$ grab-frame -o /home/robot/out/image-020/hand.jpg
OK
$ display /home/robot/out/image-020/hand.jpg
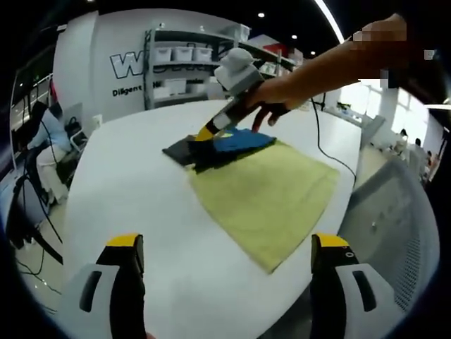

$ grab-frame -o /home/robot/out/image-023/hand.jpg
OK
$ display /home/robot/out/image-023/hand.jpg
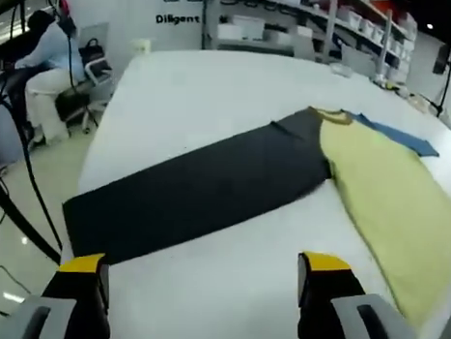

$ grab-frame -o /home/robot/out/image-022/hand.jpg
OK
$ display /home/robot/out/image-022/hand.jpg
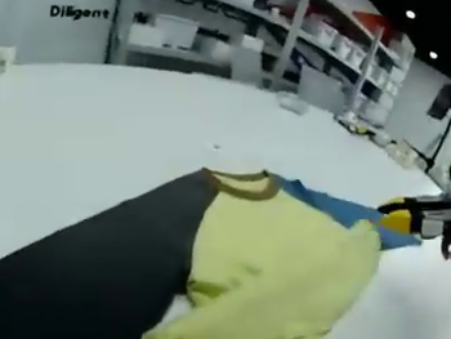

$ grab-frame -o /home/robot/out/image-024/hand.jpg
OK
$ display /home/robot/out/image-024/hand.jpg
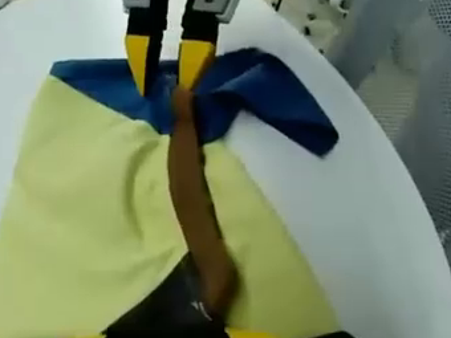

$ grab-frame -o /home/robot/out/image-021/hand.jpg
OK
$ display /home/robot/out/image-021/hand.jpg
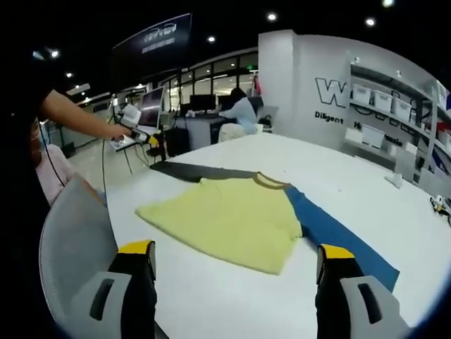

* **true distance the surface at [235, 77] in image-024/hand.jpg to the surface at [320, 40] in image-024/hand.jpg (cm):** 170.8
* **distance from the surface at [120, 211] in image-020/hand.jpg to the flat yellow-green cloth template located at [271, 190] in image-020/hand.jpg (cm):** 29.2
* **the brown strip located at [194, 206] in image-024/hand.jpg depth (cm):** 15.8
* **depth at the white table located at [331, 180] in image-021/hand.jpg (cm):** 50.5
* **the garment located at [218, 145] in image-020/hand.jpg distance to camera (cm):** 43.3
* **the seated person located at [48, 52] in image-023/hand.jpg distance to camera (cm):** 95.8
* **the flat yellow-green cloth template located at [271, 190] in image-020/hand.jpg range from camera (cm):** 28.7
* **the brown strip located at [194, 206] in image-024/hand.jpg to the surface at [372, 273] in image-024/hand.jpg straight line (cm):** 11.2
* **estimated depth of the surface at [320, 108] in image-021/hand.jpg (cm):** 207.1
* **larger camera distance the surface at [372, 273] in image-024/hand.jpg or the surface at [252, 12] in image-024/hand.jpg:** surface at [252, 12] in image-024/hand.jpg
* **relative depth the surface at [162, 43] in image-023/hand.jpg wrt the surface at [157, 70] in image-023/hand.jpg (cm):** 151.5
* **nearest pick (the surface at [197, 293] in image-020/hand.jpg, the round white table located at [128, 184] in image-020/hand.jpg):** surface at [197, 293] in image-020/hand.jpg
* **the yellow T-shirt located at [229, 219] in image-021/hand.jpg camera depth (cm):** 34.1
